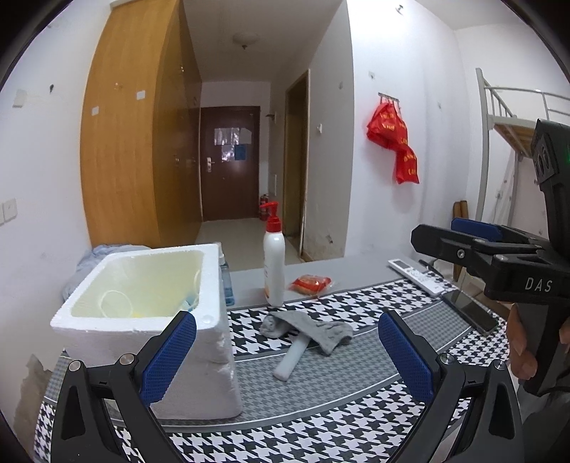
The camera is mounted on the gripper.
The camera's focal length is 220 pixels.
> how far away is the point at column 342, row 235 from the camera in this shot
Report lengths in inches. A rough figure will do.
roughly 62 in
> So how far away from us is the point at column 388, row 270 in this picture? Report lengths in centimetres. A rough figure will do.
roughly 57 cm
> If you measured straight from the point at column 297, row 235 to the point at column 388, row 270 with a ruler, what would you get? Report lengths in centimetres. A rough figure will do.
roughly 248 cm
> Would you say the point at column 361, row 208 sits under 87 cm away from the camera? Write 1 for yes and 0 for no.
0
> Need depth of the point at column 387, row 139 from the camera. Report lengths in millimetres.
roughly 1238 mm
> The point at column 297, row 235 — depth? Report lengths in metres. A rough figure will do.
roughly 3.04 m
